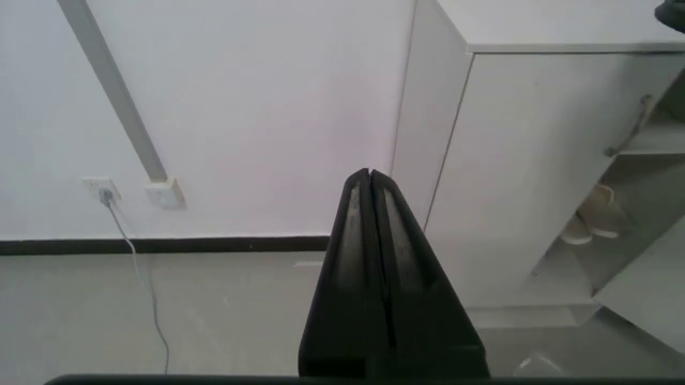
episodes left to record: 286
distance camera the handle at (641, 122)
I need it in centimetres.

43.4 cm

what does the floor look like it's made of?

glossy tile, by the look of it

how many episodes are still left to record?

there are 286 episodes left to record.

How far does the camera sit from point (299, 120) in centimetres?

75.7 cm

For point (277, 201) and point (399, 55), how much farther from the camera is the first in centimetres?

27.8 cm

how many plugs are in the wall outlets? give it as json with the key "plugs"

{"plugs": 1}

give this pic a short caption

gripper facing a white wall and an open shoe cabinet

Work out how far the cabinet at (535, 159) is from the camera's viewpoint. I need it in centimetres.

48.3 cm

